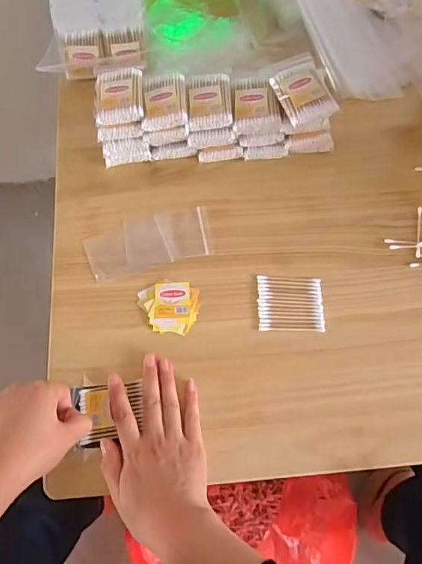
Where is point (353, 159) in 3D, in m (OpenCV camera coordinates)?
(0.187, -0.160, 0.620)

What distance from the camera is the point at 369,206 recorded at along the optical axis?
588 mm

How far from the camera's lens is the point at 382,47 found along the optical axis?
68.6cm

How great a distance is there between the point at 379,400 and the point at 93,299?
0.328 meters

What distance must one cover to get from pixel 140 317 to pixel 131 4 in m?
0.418

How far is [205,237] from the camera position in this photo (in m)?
0.566

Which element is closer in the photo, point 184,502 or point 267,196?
point 184,502

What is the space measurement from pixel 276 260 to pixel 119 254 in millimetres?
187

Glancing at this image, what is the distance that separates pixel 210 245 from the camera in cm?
56.2

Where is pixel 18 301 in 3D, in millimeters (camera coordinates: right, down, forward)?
(-461, 47, 1100)

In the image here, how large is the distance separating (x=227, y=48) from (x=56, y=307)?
0.427m

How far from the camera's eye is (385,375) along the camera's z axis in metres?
0.494

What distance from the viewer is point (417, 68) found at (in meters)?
0.662

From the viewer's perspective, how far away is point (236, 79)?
0.590m

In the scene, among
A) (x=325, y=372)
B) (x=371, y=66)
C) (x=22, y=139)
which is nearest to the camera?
(x=325, y=372)

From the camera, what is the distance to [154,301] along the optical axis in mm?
526

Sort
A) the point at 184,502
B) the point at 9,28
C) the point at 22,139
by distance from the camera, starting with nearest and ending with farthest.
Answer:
the point at 184,502, the point at 9,28, the point at 22,139

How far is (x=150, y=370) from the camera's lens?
486 millimetres

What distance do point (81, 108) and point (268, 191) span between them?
28.0cm

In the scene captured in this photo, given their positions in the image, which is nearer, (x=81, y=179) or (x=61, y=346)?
(x=61, y=346)

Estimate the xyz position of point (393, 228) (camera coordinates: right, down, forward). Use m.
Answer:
(0.222, -0.064, 0.575)

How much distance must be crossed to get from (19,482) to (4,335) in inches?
30.69

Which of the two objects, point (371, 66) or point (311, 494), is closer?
point (311, 494)
